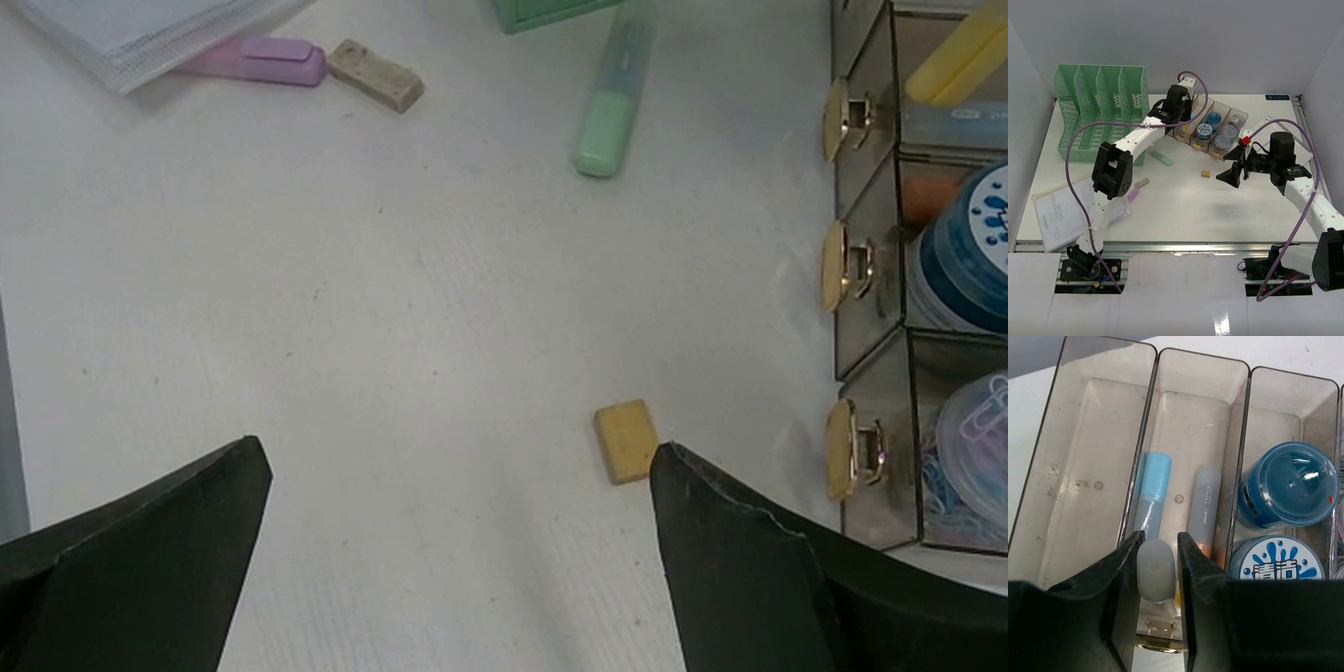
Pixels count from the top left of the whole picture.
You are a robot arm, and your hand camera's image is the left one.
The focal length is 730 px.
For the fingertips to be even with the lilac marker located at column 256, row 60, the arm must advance 30.8 centimetres.
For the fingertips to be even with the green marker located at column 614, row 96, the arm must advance 26.7 centimetres.
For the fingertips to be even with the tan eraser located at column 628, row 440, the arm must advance 9.4 centimetres.
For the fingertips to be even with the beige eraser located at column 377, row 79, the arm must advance 29.4 centimetres.
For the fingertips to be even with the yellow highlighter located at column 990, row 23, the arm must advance 19.2 centimetres.
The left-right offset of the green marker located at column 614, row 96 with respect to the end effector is 6.9 centimetres right.
